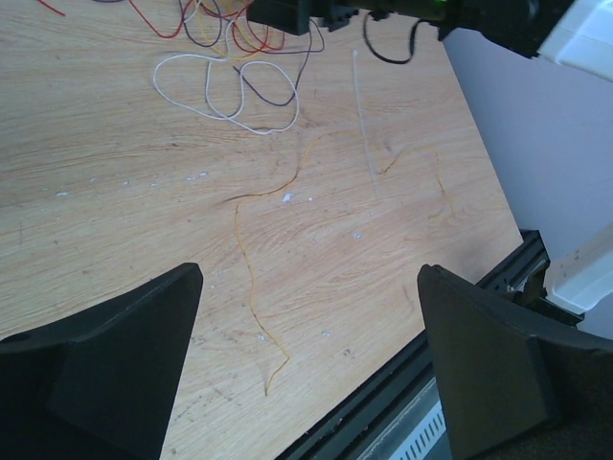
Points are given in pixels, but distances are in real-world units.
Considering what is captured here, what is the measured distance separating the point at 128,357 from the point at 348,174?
0.47 m

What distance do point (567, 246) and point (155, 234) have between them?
83.7 centimetres

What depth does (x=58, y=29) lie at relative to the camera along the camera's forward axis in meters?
0.35

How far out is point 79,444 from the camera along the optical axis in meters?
0.08

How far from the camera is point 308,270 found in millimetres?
455

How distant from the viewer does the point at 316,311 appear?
44.8 cm

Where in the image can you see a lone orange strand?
[251, 287]

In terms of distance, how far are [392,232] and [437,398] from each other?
0.801ft

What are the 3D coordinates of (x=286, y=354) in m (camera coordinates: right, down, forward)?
(-0.022, 0.136, 0.413)

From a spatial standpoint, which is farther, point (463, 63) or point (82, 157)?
point (463, 63)

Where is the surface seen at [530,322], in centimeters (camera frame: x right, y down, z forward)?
(5.0, 2.1, 8.4)

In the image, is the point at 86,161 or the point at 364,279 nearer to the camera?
the point at 86,161

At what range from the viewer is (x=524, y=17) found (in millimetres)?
287

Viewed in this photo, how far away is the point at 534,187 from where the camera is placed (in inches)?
31.88

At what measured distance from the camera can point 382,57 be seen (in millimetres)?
637

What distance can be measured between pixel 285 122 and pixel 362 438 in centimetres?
40.3

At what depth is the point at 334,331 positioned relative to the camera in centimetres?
45.8

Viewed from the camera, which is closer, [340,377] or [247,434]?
[247,434]

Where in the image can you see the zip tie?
[361,123]
